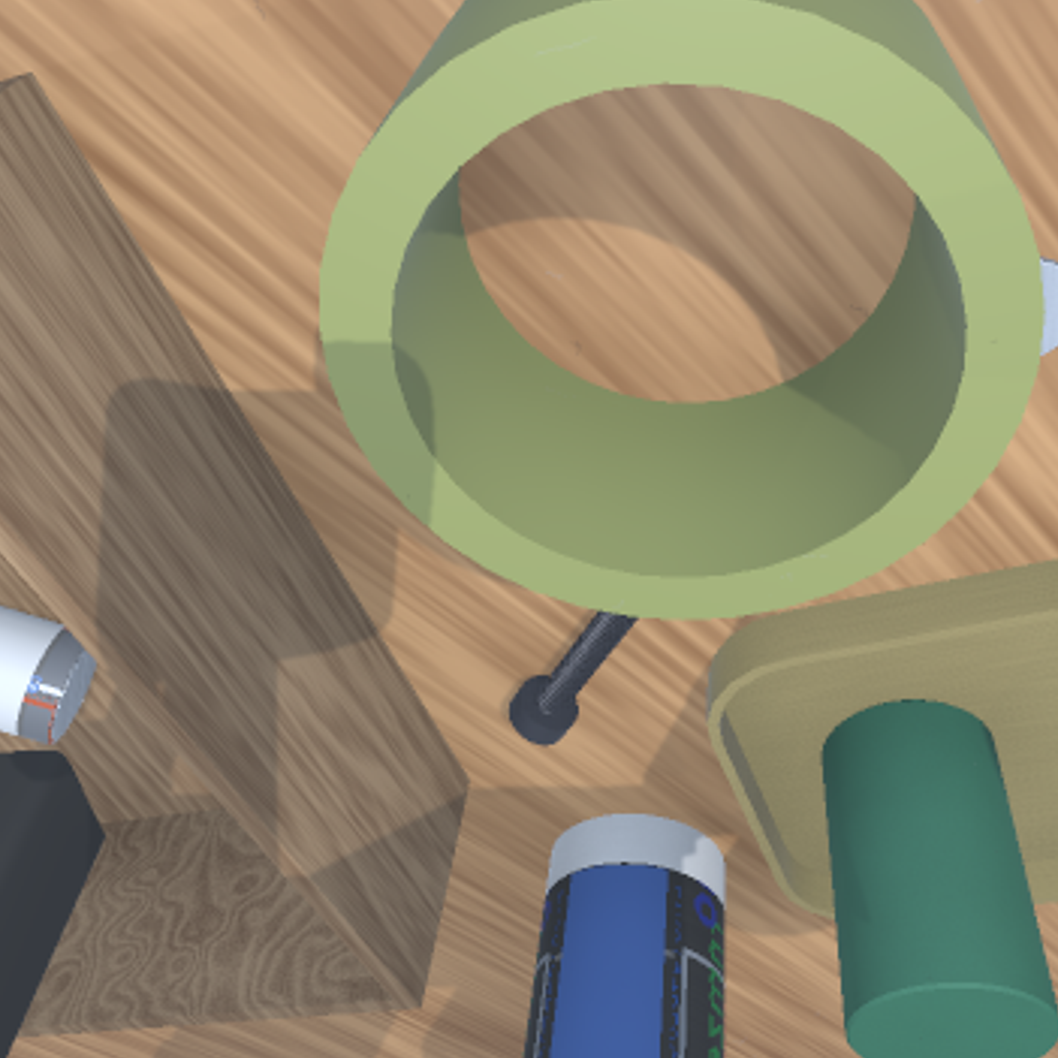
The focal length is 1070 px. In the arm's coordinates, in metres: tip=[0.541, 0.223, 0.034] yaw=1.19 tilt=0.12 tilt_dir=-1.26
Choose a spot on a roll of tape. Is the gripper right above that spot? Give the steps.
Roll of tape: pixel (673, 468)
Where the gripper would land: (669, 279)
Error right in the image ≈ 0.002 m
Error up in the image ≈ -0.026 m
Image right, in the arm's axes = (cos(yaw), sin(yaw)) = (cos(1.19), sin(1.19)) = (0.372, 0.928)
Image up, in the arm's axes = (-sin(yaw), cos(yaw)) = (-0.928, 0.372)
Move = error right × image right + error up × image up = 0.002 × (0.372, 0.928) + (-0.026) × (-0.928, 0.372) = (0.025, -0.008) m
Target = tip + move = (0.541, 0.223) + (0.025, -0.008) = (0.566, 0.215) m
Distance to move = √(0.025² + (-0.008)²) = 0.026 m
Lined up (within 0.02 m)? 0.026 ≥ 0.02, so no
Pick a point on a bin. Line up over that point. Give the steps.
Bin: pixel (134, 553)
Where the gripper would land: (669, 279)
Error right in the image ≈ -0.086 m
Error up in the image ≈ -0.026 m
Image right, in the arm's axes = (cos(yaw), sin(yaw)) = (cos(1.19), sin(1.19)) = (0.372, 0.928)
Image up, in the arm's axes = (-sin(yaw), cos(yaw)) = (-0.928, 0.372)
Move = error right × image right + error up × image up = -0.086 × (0.372, 0.928) + (-0.026) × (-0.928, 0.372) = (-0.008, -0.089) m
Target = tip + move = (0.541, 0.223) + (-0.008, -0.089) = (0.533, 0.134) m
Distance to move = √((-0.008)² + (-0.089)²) = 0.089 m
Already lined up (within 0.02 m)? 0.089 ≥ 0.02, so no
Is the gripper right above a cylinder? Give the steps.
Cylinder: pixel (932, 896)
Where the gripper would land: (669, 279)
Error right in the image ≈ 0.054 m
Error up in the image ≈ -0.106 m
Image right, in the arm's axes = (cos(yaw), sin(yaw)) = (cos(1.19), sin(1.19)) = (0.372, 0.928)
Image up, in the arm's axes = (-sin(yaw), cos(yaw)) = (-0.928, 0.372)
Move = error right × image right + error up × image up = 0.054 × (0.372, 0.928) + (-0.106) × (-0.928, 0.372) = (0.118, 0.011) m
Target = tip + move = (0.541, 0.223) + (0.118, 0.011) = (0.659, 0.234) m
Distance to move = √(0.118² + 0.011²) = 0.119 m
Lined up (within 0.02 m)? 0.119 ≥ 0.02, so no
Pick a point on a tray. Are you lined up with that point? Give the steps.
Tray: pixel (1029, 688)
Where the gripper would land: (669, 279)
Error right in the image ≈ 0.083 m
Error up in the image ≈ -0.102 m
Image right, in the arm's axes = (cos(yaw), sin(yaw)) = (cos(1.19), sin(1.19)) = (0.372, 0.928)
Image up, in the arm's axes = (-sin(yaw), cos(yaw)) = (-0.928, 0.372)
Move = error right × image right + error up × image up = 0.083 × (0.372, 0.928) + (-0.102) × (-0.928, 0.372) = (0.126, 0.039) m
Target = tip + move = (0.541, 0.223) + (0.126, 0.039) = (0.667, 0.262) m
Distance to move = √(0.126² + 0.039²) = 0.132 m
Lined up (within 0.02 m)? 0.132 ≥ 0.02, so no
